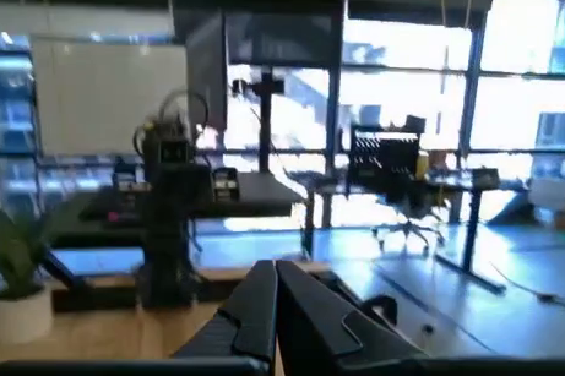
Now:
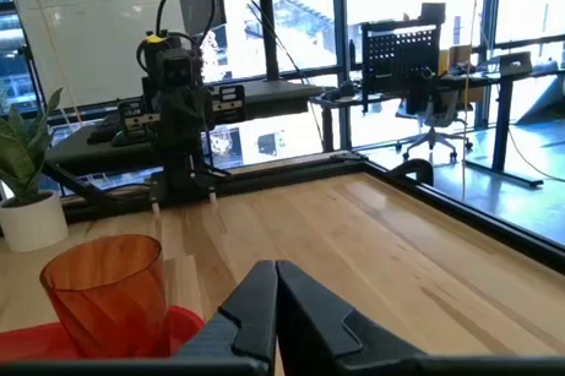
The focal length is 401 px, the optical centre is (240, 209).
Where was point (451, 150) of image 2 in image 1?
[424, 242]
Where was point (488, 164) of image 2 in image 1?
[457, 262]
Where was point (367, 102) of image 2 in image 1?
[348, 193]
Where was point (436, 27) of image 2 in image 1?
[417, 137]
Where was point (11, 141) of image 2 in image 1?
[17, 245]
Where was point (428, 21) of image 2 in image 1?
[410, 130]
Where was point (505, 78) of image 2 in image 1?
[476, 190]
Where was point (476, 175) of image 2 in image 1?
[445, 271]
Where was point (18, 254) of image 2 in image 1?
[3, 346]
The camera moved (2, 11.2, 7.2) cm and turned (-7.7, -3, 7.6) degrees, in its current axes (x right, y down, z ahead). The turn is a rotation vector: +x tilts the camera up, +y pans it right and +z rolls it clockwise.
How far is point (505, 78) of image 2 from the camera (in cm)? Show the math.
Match in image 1: (476, 190)
Lens distortion: small
Without the rotation = (476, 190) rotated by (7.7, 3, -7.6) degrees = (502, 99)
Parallax in y = 99 − 78 = 21 px
Pixels from centre = 99 − 209 = -110 px
Depth = (focal length × move down − pixels from centre × move ahead) / parallax = (401 × 11.2 − (-110) × 7.2) / 21 = (4491.2 − (-792)) / 21 = 5283.2 / 21 = 251.6 cm
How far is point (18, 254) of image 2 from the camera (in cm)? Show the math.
Match in image 1: (3, 346)
Lens distortion: small
Without the rotation = (3, 346) rotated by (7.7, 3, -7.6) degrees = (54, 312)
Parallax in y = 312 − 254 = 58 px
Pixels from centre = 312 − 209 = 103 px
Depth = (focal length × move down − pixels from centre × move ahead) / parallax = (401 × 11.2 − 103 × 7.2) / 58 = (4491.2 − 741.6) / 58 = 3749.6 / 58 = 64.6 cm
